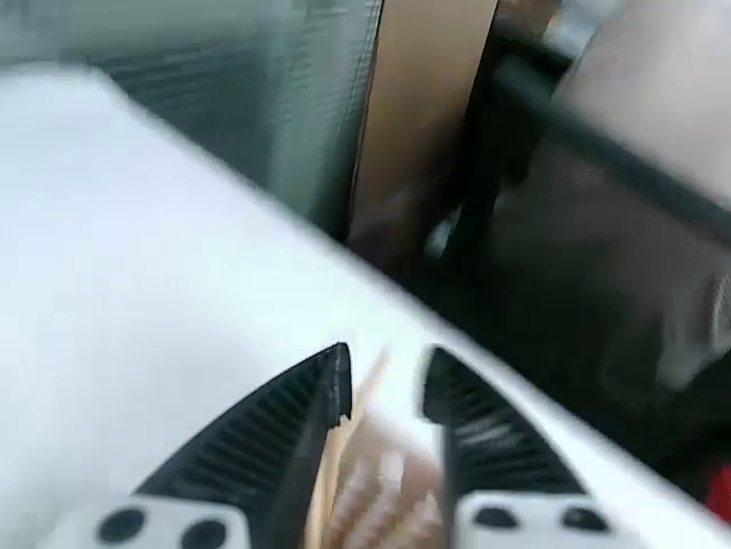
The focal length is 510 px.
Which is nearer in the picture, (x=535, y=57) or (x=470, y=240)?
(x=470, y=240)

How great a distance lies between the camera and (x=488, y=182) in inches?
22.97

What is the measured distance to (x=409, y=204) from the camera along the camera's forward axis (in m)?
1.43

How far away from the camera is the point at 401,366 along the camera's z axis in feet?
1.38

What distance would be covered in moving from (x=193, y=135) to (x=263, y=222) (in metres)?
0.47

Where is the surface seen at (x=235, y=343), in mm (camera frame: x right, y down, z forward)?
(-110, 53, 401)

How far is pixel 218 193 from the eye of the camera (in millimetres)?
517

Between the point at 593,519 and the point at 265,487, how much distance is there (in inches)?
2.00

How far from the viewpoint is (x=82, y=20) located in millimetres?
667

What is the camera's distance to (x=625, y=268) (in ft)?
1.75

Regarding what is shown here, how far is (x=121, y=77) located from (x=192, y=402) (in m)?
0.58

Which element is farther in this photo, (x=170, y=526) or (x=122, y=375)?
(x=122, y=375)

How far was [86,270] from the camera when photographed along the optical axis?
41.1cm

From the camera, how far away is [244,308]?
42.6cm

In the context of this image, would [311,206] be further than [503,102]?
Yes

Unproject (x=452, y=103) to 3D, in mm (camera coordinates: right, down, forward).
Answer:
(192, -436, 1312)

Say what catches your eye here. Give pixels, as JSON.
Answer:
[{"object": "basket", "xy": [383, 503]}]

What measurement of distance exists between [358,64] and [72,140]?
72.6cm
